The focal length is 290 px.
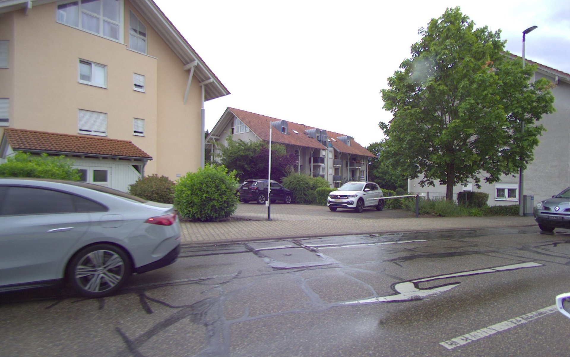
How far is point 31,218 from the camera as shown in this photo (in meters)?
3.42

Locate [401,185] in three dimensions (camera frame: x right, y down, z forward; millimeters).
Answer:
(23466, 946, 60141)

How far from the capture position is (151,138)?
64.6 ft

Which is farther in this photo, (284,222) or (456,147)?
(456,147)

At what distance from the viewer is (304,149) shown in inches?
1918

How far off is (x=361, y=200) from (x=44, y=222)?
13.7 metres

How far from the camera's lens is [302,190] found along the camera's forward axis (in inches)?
888

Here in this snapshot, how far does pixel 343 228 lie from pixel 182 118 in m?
17.3

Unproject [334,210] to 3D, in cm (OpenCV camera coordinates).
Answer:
(227, 138, 1418)

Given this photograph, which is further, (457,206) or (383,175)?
(383,175)

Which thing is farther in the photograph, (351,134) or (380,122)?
(351,134)

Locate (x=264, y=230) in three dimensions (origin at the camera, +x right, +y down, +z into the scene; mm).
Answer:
(-637, 1343, 8300)

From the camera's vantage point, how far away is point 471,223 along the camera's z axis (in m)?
10.8

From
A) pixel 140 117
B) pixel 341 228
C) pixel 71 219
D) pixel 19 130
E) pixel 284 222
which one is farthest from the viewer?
pixel 140 117

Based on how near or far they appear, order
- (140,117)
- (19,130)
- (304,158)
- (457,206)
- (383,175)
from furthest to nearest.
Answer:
1. (383,175)
2. (304,158)
3. (140,117)
4. (457,206)
5. (19,130)

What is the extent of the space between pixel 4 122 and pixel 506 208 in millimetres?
25799

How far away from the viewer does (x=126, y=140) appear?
15.4m

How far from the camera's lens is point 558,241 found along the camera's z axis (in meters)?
7.88

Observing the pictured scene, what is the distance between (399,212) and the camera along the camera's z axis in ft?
44.4

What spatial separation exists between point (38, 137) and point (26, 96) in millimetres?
4821

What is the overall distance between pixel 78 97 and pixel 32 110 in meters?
2.24

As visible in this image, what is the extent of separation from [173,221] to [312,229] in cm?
521

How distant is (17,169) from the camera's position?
26.3ft
